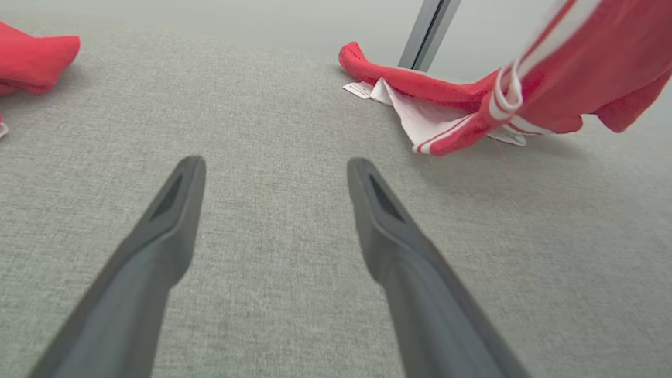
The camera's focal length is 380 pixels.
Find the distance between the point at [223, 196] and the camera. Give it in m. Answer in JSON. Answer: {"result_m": 0.213}
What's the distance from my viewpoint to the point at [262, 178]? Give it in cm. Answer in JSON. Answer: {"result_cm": 23.2}
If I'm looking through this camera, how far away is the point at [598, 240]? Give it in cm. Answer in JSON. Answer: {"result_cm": 27.3}
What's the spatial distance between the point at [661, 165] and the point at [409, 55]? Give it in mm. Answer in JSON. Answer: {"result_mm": 487}
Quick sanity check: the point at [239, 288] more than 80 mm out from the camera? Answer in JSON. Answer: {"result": true}
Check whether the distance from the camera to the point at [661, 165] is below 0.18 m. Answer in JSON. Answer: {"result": false}
